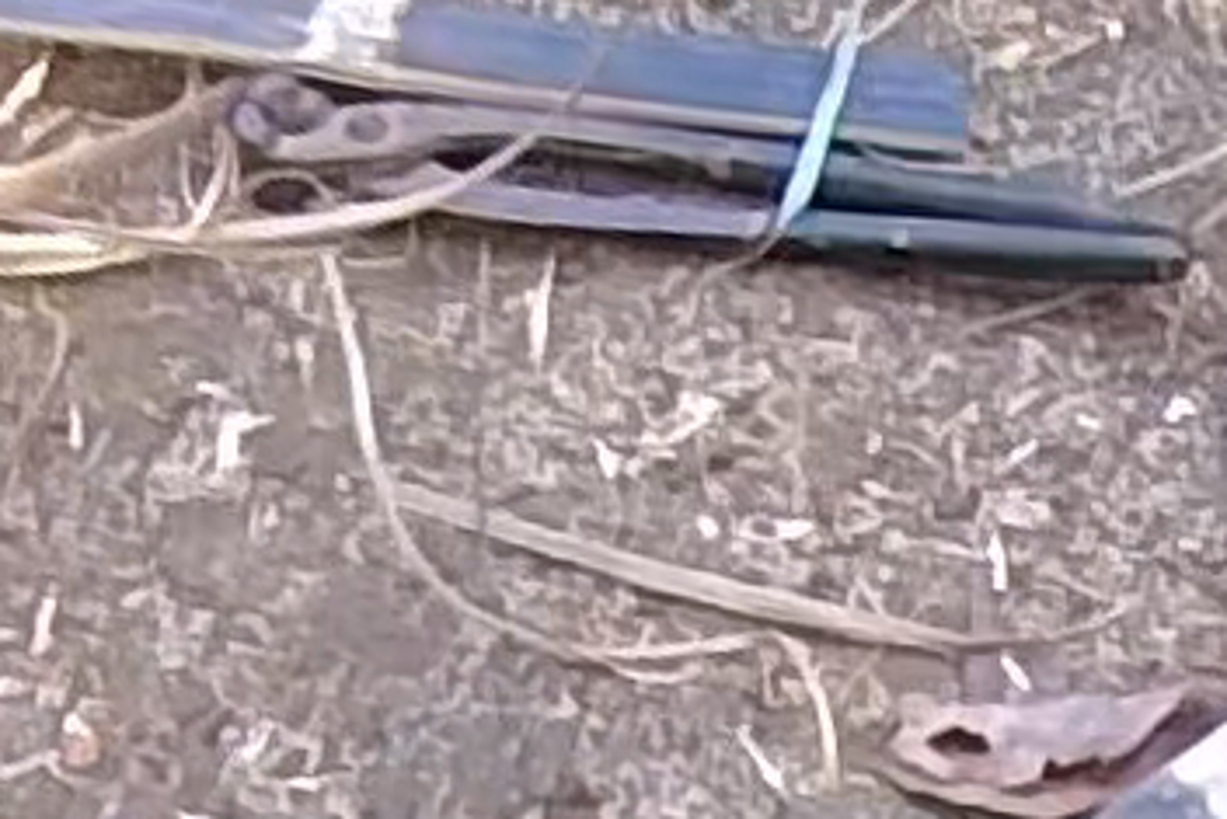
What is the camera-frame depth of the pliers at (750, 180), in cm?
56.1
